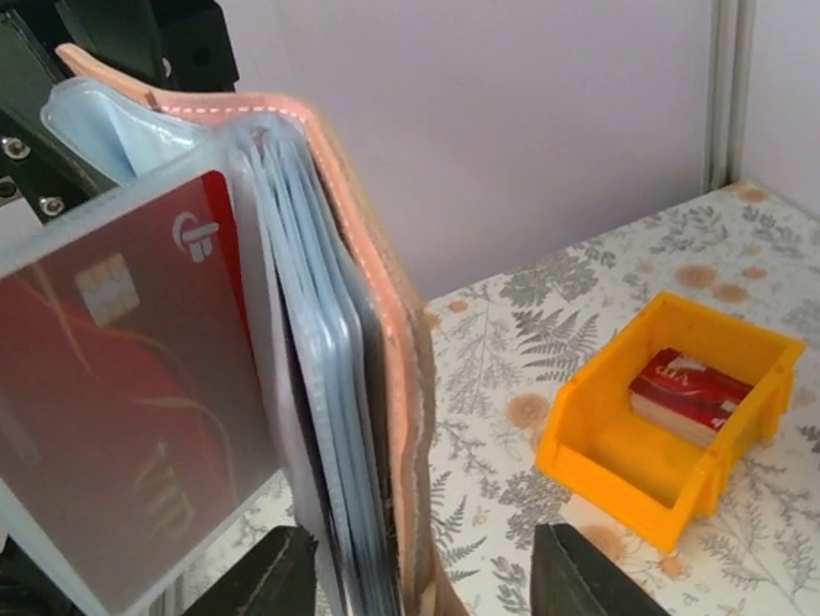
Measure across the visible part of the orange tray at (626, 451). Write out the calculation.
True size ~ 18.3 cm
Edges: (602, 510), (730, 318)
Apparent size = sqrt((730 - 602)**2 + (510 - 318)**2) = 231 px
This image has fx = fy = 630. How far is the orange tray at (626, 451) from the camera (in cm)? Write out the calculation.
Distance = focal length * true size / apparent size = 630 * 18.3 / 231 = 49.9 cm
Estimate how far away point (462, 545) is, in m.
0.494
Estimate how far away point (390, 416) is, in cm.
8.7
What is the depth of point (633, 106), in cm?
69.7
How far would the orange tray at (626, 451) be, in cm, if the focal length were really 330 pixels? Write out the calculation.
Distance = focal length * true size / apparent size = 330 * 18.3 / 231 = 26.1 cm
